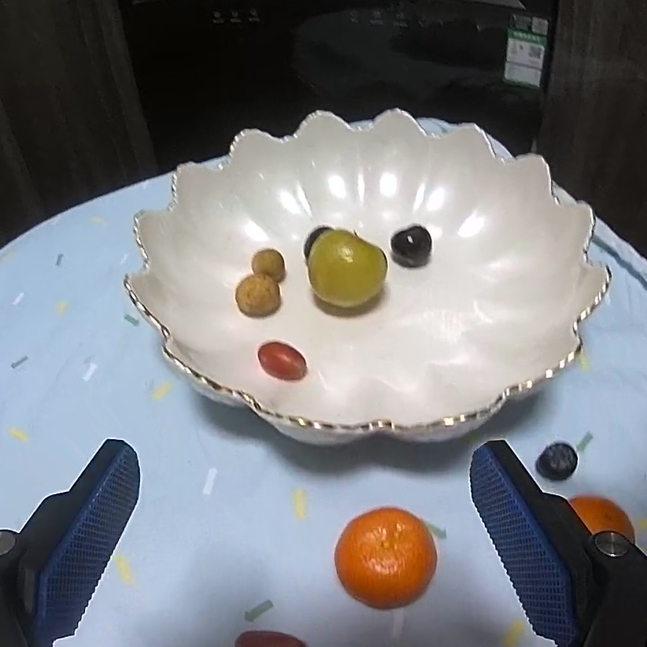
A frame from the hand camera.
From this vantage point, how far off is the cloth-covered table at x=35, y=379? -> 29.0 centimeters
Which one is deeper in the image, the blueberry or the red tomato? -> The red tomato
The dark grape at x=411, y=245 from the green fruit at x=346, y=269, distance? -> 6.3 centimeters
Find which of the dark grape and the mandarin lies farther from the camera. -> The dark grape
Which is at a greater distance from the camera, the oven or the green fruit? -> The oven
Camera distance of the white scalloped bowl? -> 27.5 centimeters
